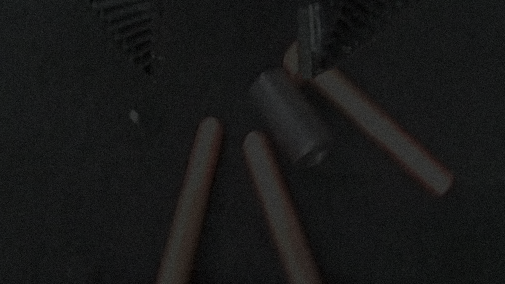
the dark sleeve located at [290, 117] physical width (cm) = 1.7
